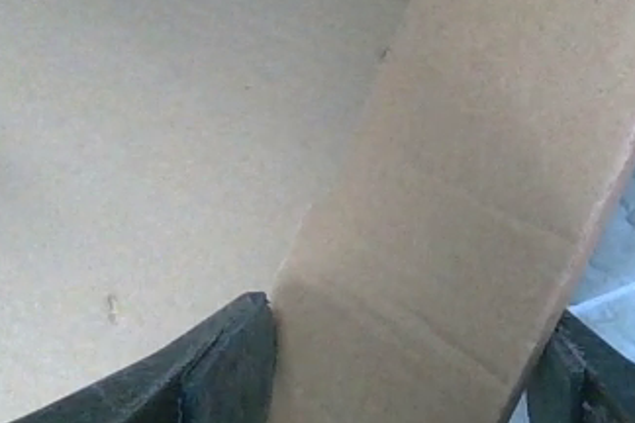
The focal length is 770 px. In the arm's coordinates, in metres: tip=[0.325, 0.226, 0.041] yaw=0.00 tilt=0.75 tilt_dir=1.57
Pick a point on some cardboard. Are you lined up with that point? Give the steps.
Cardboard: at (537, 55)
Spot straight below the gripper: (412, 304)
Error right in the image ~ 0.019 m
Error up in the image ~ 0.045 m
Image right, in the arm's axes = (cos(yaw), sin(yaw)) = (cos(0.00), sin(0.00)) = (1.000, 0.000)
Image up, in the arm's axes = (-sin(yaw), cos(yaw)) = (0.000, 1.000)
Move = error right * image right + error up * image up = 0.019 * (1.000, 0.000) + 0.045 * (0.000, 1.000) = (0.019, 0.045) m
Target = tip + move = (0.325, 0.226) + (0.019, 0.045) = (0.344, 0.271) m
Distance to move = sqrt(0.019**2 + 0.045**2) = 0.049 m
Lined up (within 0.02 m)? 0.049 >= 0.02, so no
